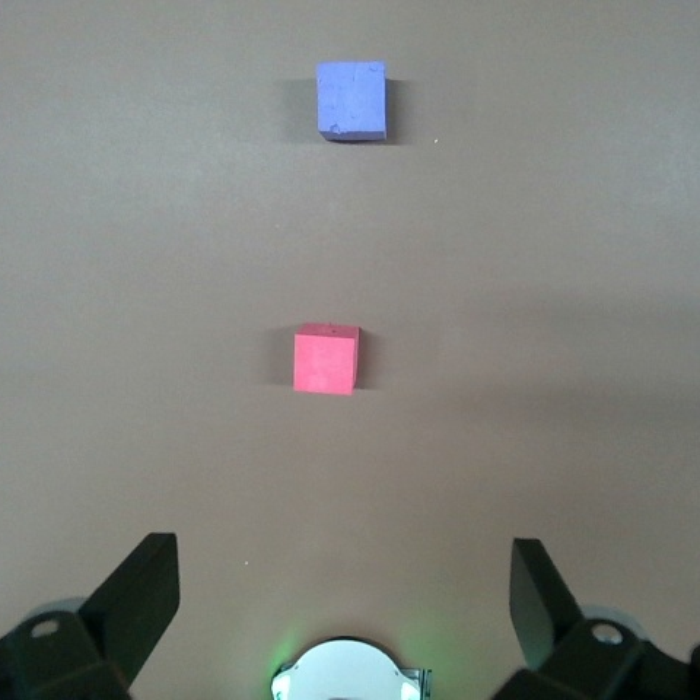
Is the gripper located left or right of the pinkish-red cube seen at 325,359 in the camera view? Right.
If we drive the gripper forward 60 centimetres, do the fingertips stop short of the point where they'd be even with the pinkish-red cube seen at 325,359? No.
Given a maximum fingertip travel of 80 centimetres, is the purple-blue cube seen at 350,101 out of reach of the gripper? No.
